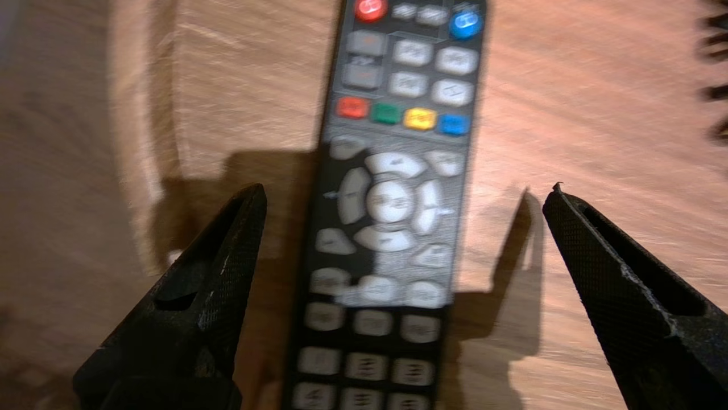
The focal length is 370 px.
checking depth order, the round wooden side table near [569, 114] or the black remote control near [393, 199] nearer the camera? the black remote control
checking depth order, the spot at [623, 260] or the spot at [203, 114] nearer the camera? the spot at [623, 260]
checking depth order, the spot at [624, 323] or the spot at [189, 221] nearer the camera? the spot at [624, 323]
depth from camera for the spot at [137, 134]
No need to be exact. roughly 12 cm
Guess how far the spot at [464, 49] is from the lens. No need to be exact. roughly 12 cm
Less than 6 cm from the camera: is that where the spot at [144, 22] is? no
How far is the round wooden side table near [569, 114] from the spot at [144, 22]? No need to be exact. roughly 15 cm
